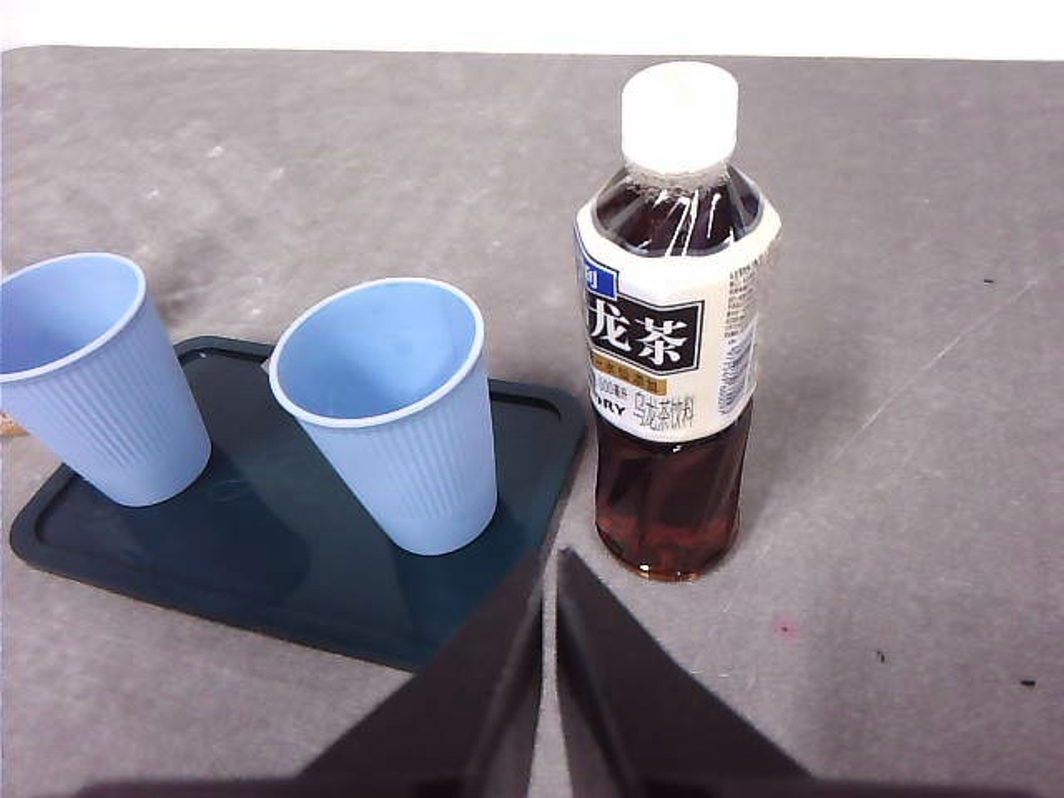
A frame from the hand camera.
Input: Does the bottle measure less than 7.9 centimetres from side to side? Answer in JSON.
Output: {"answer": true}
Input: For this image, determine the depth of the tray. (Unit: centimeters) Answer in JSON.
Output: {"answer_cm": 35.5}
